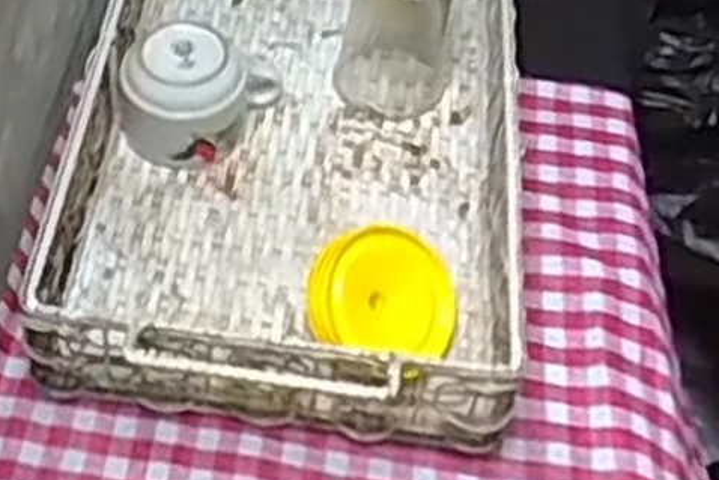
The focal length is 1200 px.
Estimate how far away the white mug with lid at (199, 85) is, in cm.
75.4
